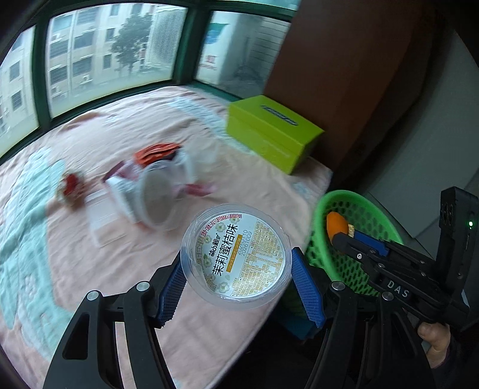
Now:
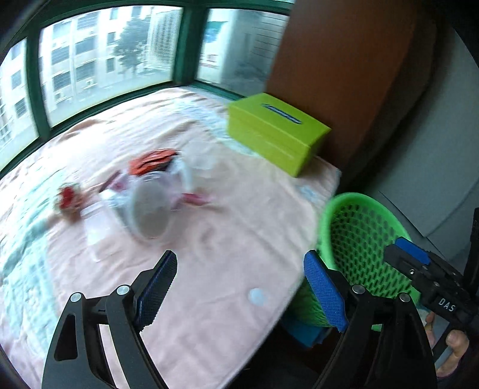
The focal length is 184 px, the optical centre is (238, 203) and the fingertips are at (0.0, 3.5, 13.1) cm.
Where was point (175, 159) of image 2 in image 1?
[179, 152]
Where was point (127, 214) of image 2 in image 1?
[134, 199]
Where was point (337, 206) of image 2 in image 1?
[329, 202]
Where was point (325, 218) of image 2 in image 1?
[318, 213]
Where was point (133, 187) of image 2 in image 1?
[139, 176]
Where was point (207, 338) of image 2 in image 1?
[209, 321]
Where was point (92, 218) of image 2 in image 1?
[95, 205]
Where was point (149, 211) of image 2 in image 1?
[154, 198]
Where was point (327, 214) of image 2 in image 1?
[319, 209]
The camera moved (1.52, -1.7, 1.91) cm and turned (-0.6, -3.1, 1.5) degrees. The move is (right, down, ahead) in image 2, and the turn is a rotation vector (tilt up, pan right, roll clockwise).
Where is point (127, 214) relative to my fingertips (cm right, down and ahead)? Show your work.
Match in image 1: (134, 199)
Lens distortion: too large to triangulate
Estimated depth ≈ 18.5 cm
Right of the camera ≈ -12.9 cm
Down from the camera ≈ 1.3 cm
From the fingertips = (right, down, depth) - fingertips = (-12.9, 1.3, 18.5) - (0.0, 3.5, 13.1) = (-12.9, -2.2, 5.4) cm
Would closing now pinch that exact spot? no
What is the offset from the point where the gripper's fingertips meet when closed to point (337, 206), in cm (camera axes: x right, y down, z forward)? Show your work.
Match in image 1: (329, 202)
Lens distortion: too large to triangulate
Estimated depth ≈ 29.4 cm
Right of the camera ≈ 17.6 cm
Down from the camera ≈ 0.6 cm
From the fingertips = (right, down, depth) - fingertips = (17.6, 0.6, 29.4) - (0.0, 3.5, 13.1) = (17.6, -2.9, 16.3) cm
Would closing now pinch that exact spot? no
